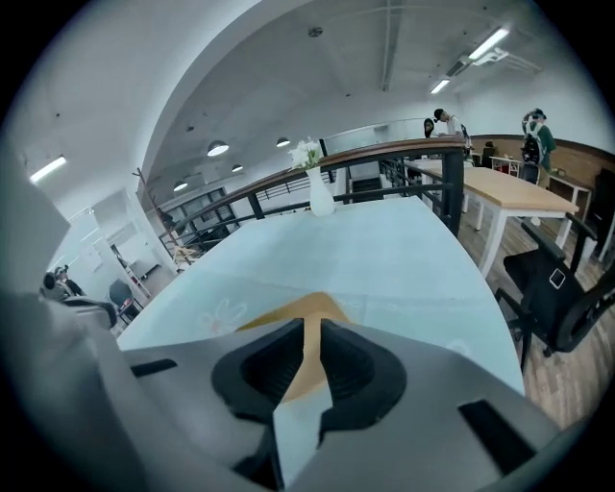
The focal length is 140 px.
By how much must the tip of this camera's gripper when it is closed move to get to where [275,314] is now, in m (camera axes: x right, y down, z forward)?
(-0.037, 0.035, 0.074)

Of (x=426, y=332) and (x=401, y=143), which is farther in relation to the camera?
(x=401, y=143)

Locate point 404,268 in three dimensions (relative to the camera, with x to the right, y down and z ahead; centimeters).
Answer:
(18.2, 3.8, 24.9)

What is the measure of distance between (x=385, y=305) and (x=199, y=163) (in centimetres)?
740.9

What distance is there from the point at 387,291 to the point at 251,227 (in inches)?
31.85

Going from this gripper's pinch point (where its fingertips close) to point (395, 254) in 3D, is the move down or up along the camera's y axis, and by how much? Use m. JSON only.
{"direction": "up", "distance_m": 0.041}

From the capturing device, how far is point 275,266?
1.279 ft

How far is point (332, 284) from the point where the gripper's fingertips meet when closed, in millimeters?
176

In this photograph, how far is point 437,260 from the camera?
0.232 meters

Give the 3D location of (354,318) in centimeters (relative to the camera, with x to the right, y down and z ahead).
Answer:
(6.8, 10.5, 20.2)

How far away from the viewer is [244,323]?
24.8 centimetres

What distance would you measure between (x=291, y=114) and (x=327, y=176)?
127.46 inches

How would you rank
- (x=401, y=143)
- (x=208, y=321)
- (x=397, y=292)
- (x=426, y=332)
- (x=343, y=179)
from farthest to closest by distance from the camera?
(x=343, y=179), (x=401, y=143), (x=208, y=321), (x=397, y=292), (x=426, y=332)

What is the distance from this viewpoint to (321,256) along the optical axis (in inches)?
14.49

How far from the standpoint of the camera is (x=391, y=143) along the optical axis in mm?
546

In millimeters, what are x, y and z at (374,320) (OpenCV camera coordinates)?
(95, 104, 188)

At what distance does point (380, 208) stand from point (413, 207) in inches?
4.99

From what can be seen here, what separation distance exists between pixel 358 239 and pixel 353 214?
0.194m

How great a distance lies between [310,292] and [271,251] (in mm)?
251

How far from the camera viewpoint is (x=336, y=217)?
562 millimetres

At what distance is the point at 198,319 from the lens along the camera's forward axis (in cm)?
28.1

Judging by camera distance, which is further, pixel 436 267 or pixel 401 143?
pixel 401 143

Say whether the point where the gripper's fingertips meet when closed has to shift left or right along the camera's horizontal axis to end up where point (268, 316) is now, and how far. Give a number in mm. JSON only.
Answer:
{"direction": "left", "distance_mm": 46}

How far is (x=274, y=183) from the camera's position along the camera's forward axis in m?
0.870

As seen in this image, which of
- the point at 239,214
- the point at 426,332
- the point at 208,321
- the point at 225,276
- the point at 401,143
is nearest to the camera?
the point at 426,332

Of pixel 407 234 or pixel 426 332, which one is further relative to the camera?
pixel 407 234

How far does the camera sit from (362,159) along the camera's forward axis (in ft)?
2.019
